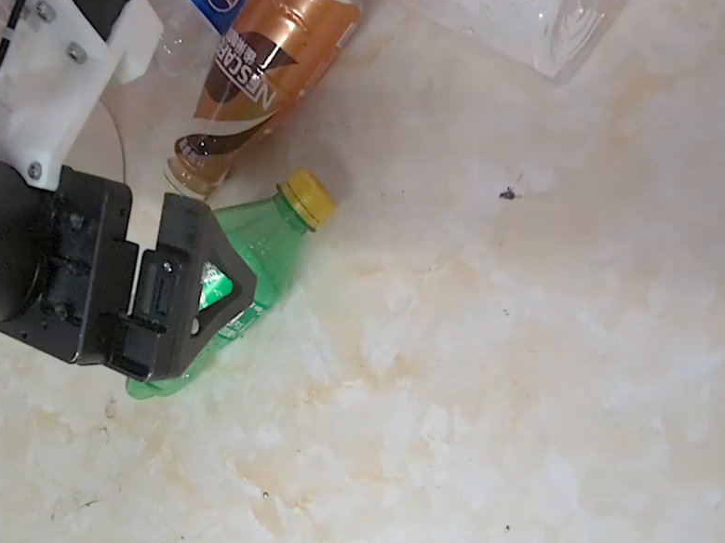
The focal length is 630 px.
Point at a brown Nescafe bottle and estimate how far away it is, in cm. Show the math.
Position in the image: (299, 16)
Endpoints: (216, 55), (294, 106)
Apparent size = √((294 − 216)² + (106 − 55)²) = 93 px
Real size ≈ 5.2 cm
Depth = focal length × real size ÷ apparent size = 630 × 5.2 ÷ 93 = 35.2 cm
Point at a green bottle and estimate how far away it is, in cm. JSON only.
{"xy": [267, 229], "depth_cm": 34.5}
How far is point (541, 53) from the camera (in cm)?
30.9
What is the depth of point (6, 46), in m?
0.240
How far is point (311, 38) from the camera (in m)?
0.357
